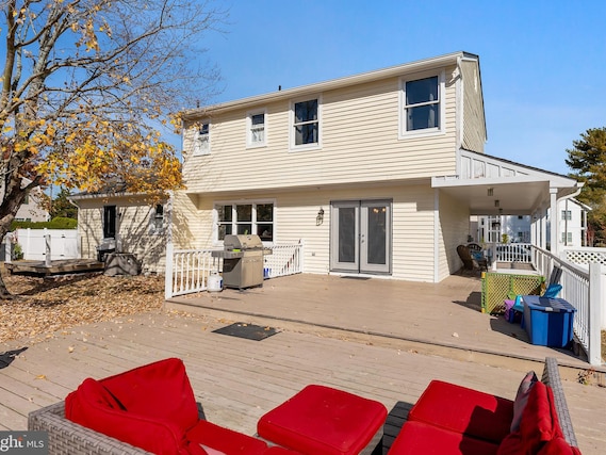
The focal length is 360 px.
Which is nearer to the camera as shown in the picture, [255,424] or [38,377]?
[255,424]

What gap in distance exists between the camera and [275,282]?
9375 mm

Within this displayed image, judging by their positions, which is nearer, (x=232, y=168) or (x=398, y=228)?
(x=398, y=228)

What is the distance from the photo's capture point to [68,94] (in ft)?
25.7

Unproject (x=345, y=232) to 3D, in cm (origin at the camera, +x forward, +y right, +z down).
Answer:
(1075, 130, 16)

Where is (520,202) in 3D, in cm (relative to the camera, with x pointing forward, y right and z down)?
(1323, 825, -93)

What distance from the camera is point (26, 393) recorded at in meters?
3.50

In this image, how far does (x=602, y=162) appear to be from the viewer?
2523cm

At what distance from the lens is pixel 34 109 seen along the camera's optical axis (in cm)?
710

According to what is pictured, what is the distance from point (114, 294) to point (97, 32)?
19.5 ft

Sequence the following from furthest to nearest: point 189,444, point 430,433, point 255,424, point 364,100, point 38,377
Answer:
point 364,100 → point 38,377 → point 255,424 → point 430,433 → point 189,444

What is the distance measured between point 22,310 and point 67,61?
17.2 feet

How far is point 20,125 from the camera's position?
770 cm

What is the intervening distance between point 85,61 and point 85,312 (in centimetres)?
526

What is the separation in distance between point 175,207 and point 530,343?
37.7ft

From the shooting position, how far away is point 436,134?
28.8 ft

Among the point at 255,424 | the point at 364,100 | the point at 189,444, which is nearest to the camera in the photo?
the point at 189,444

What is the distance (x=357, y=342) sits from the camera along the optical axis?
5034 mm

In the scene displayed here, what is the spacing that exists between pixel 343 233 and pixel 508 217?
87.9 feet

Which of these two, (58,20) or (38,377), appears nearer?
(38,377)

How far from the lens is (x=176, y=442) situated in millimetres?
1363

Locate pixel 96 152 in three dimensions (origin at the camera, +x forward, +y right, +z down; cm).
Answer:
(659, -373, -135)

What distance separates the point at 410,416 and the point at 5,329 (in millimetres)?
6456
